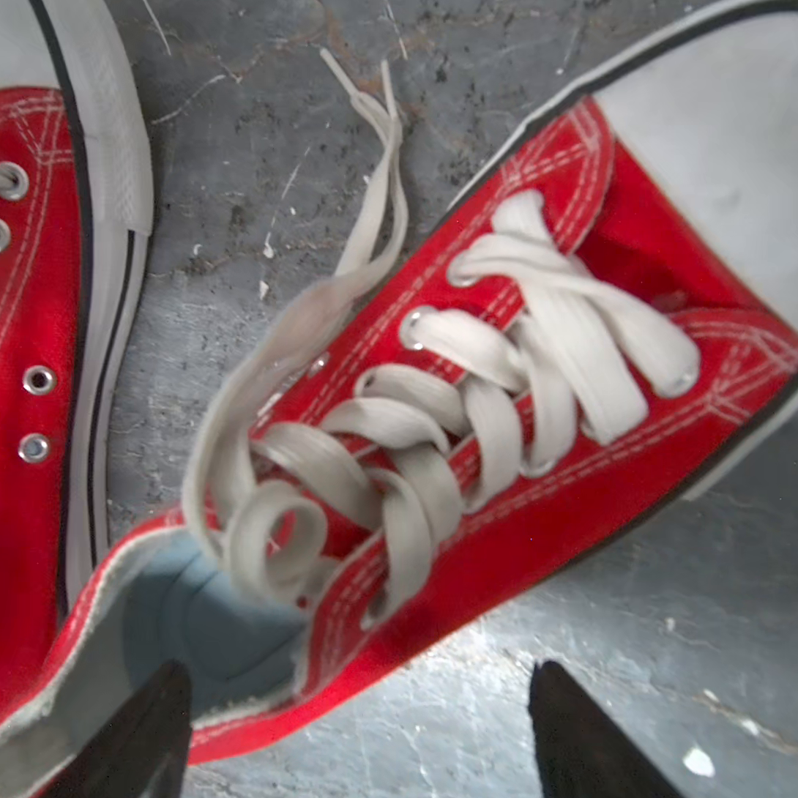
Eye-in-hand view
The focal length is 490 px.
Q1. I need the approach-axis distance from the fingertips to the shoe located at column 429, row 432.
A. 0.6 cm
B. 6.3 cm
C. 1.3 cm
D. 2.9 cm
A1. D

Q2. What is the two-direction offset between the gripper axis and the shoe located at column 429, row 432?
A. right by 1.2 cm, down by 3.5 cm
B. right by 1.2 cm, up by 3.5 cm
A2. B

